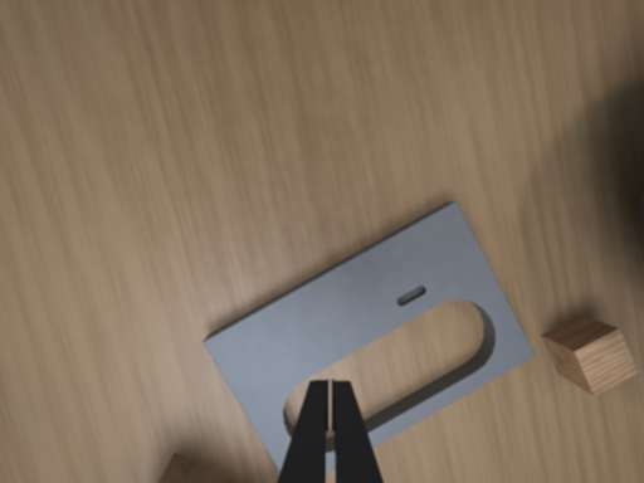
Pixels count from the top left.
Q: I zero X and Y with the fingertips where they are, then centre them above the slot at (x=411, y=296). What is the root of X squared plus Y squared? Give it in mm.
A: 55 millimetres
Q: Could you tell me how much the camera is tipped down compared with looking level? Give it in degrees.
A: 85 deg
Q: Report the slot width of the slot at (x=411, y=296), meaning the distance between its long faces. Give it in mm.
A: 5 millimetres
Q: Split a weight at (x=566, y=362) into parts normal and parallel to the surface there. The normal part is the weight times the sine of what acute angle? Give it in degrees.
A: 0 deg
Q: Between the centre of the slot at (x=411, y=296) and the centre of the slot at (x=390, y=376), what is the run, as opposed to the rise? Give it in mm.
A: 47 millimetres
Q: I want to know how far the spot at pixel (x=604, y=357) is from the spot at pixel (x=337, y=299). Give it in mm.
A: 148 millimetres
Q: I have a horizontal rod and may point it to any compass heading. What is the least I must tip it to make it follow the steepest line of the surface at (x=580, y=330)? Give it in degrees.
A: 90 deg
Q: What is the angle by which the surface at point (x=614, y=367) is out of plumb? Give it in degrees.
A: 90 deg
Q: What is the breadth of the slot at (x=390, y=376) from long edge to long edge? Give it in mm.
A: 45 millimetres
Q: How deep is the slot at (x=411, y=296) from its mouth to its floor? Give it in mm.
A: 6 millimetres
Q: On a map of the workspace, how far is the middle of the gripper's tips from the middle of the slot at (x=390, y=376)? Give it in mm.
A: 46 millimetres
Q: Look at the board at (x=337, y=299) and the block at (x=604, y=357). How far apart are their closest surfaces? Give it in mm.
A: 14 millimetres
